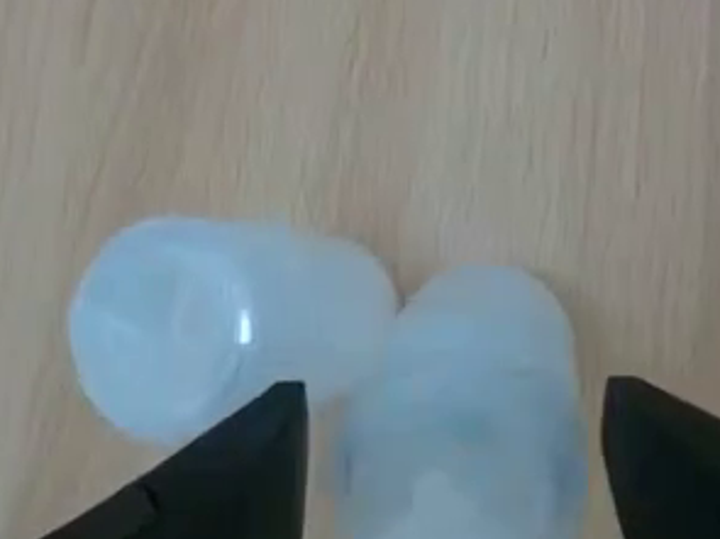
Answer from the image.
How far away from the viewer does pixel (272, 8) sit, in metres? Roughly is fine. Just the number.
0.17
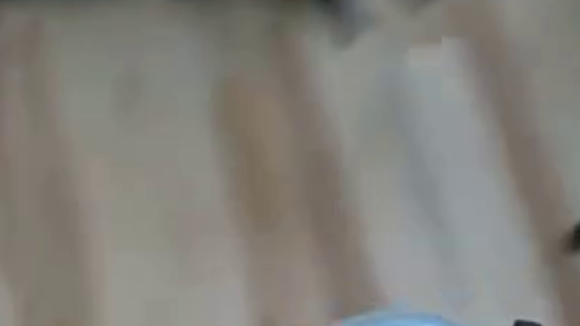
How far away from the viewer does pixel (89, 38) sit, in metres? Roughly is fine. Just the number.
0.48
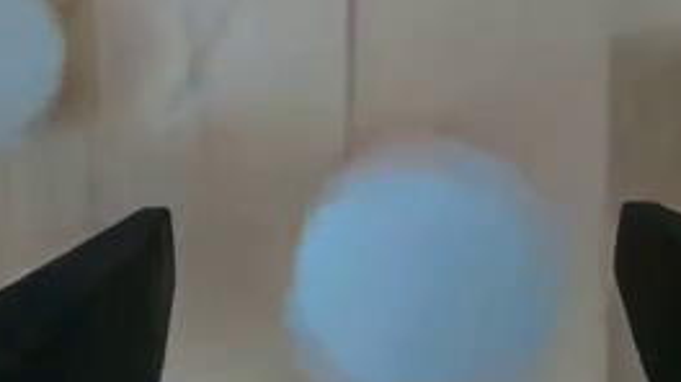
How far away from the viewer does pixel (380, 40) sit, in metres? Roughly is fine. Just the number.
0.14
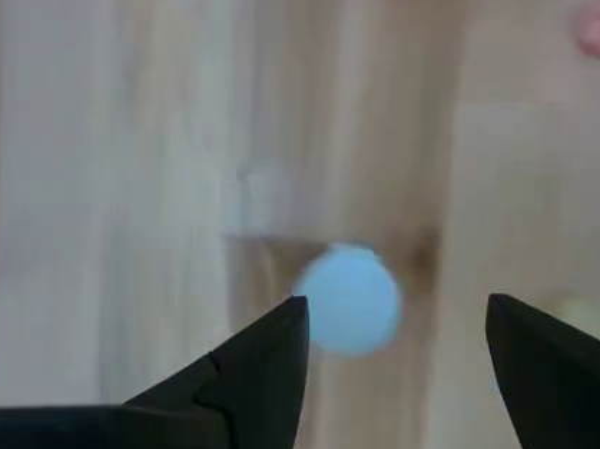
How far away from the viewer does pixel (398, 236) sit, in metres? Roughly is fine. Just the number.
0.18
